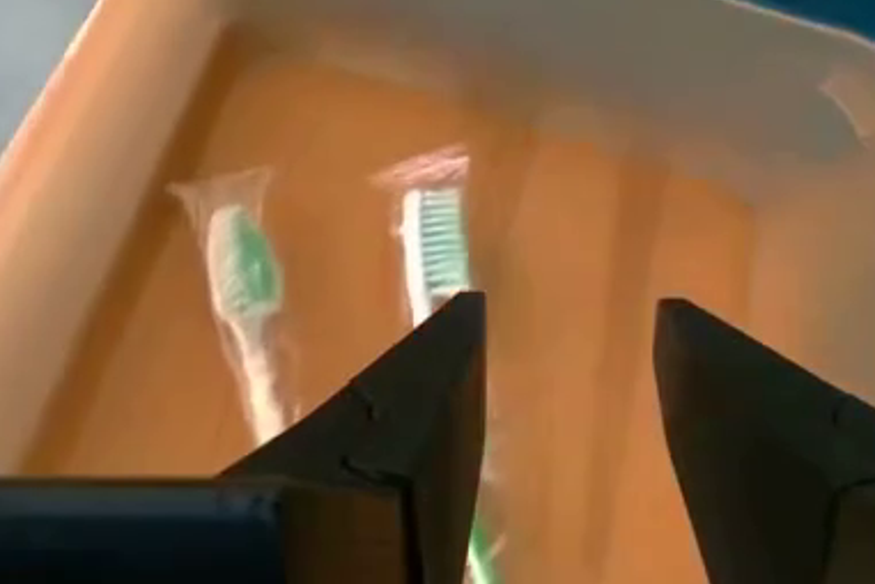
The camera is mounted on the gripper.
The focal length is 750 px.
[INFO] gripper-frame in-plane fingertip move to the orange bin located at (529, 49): left 0.2 inches, then up 1.0 inches
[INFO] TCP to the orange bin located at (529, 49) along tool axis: 4.8 inches
